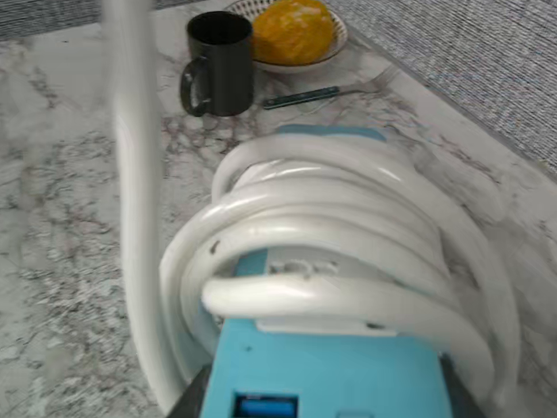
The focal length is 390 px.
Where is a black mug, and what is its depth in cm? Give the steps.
Pixel: (219, 71)
Edges: (188, 63), (253, 63)
Apparent size = 253 - 188 = 65 px
True size ≈ 7.8 cm
Depth = focal length * true size / apparent size = 390 * 7.8 / 65 = 46.8 cm
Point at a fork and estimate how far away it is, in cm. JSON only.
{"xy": [380, 81], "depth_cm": 62.4}
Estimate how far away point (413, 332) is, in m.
0.09
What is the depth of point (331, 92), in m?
0.58
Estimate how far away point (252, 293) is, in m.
0.08
